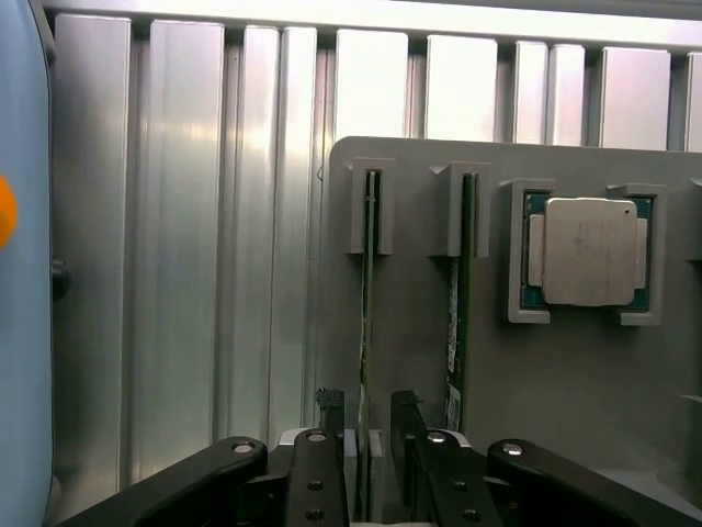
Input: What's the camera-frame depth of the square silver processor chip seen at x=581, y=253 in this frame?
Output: 17.1 centimeters, roughly.
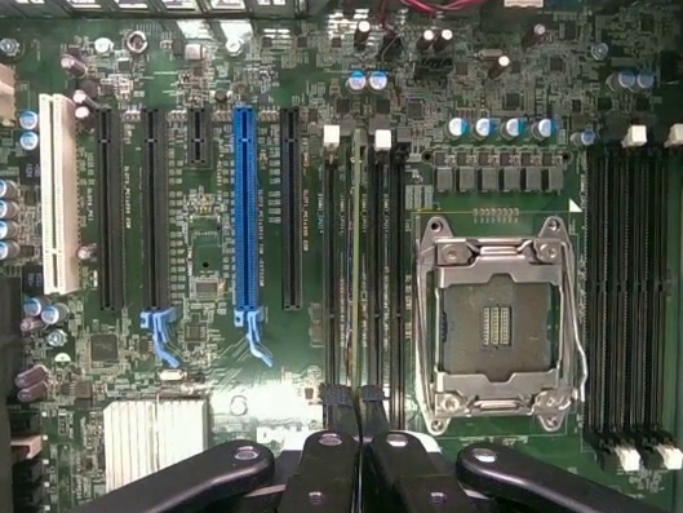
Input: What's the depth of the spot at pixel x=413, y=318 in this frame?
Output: 24.0 centimeters, roughly.
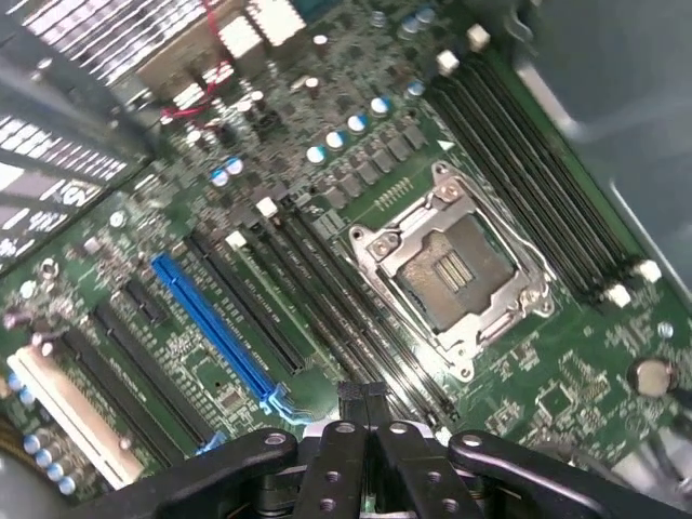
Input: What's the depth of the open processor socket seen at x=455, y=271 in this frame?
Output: 22.7 centimeters, roughly.
